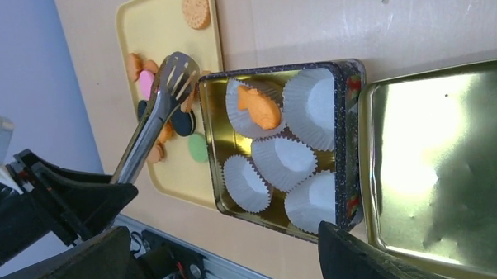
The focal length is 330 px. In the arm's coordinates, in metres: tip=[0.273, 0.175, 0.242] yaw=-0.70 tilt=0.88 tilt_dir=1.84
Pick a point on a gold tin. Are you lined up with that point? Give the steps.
Gold tin: pixel (428, 125)
Where the gripper would land if lowered straight down: (399, 138)
Gap right in the image ≈ 0.020 m
Gap up in the image ≈ 0.015 m
Image right, in the arm's axes = (cos(yaw), sin(yaw)) = (cos(-0.70), sin(-0.70)) = (0.765, -0.644)
Image up, in the arm's axes = (-sin(yaw), cos(yaw)) = (0.644, 0.765)
Move = gap right · image right + gap up · image up = 0.020 · (0.765, -0.644) + 0.015 · (0.644, 0.765) = (0.025, -0.001) m
New position = tip + move = (0.273, 0.175) + (0.025, -0.001) = (0.298, 0.174) m
Distance to move = √(0.025² + (-0.001)²) = 0.025 m
Lined up (within 0.02 m)? 0.025 ≥ 0.02, so no
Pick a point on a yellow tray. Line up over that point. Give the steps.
Yellow tray: pixel (153, 29)
Where the gripper would land if lowered straight down: (399, 138)
Gap right in the image ≈ -0.349 m
Gap up in the image ≈ 0.099 m
Image right, in the arm's axes = (cos(yaw), sin(yaw)) = (cos(-0.70), sin(-0.70)) = (0.765, -0.644)
Image up, in the arm's axes = (-sin(yaw), cos(yaw)) = (0.644, 0.765)
Move = gap right · image right + gap up · image up = -0.349 · (0.765, -0.644) + 0.099 · (0.644, 0.765) = (-0.203, 0.300) m
New position = tip + move = (0.273, 0.175) + (-0.203, 0.300) = (0.070, 0.475) m
Distance to move = √((-0.203)² + 0.300²) = 0.362 m
Lined up before moving (within 0.02 m)? 0.362 ≥ 0.02, so no
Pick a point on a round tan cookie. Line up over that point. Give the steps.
Round tan cookie: pixel (195, 5)
Where the gripper would land if lowered straight down: (399, 138)
Gap right in the image ≈ -0.244 m
Gap up in the image ≈ 0.120 m
Image right, in the arm's axes = (cos(yaw), sin(yaw)) = (cos(-0.70), sin(-0.70)) = (0.765, -0.644)
Image up, in the arm's axes = (-sin(yaw), cos(yaw)) = (0.644, 0.765)
Move = gap right · image right + gap up · image up = -0.244 · (0.765, -0.644) + 0.120 · (0.644, 0.765) = (-0.109, 0.249) m
New position = tip + move = (0.273, 0.175) + (-0.109, 0.249) = (0.164, 0.424) m
Distance to move = √((-0.109)² + 0.249²) = 0.272 m
Lined up before moving (within 0.02 m)? 0.272 ≥ 0.02, so no
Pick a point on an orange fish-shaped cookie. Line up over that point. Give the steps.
Orange fish-shaped cookie: pixel (264, 111)
Where the gripper would land if lowered straight down: (399, 138)
Gap right in the image ≈ -0.132 m
Gap up in the image ≈ 0.011 m
Image right, in the arm's axes = (cos(yaw), sin(yaw)) = (cos(-0.70), sin(-0.70)) = (0.765, -0.644)
Image up, in the arm's axes = (-sin(yaw), cos(yaw)) = (0.644, 0.765)
Move = gap right · image right + gap up · image up = -0.132 · (0.765, -0.644) + 0.011 · (0.644, 0.765) = (-0.094, 0.093) m
New position = tip + move = (0.273, 0.175) + (-0.094, 0.093) = (0.179, 0.268) m
Distance to move = √((-0.094)² + 0.093²) = 0.132 m
Lined up before moving (within 0.02 m)? 0.132 ≥ 0.02, so no
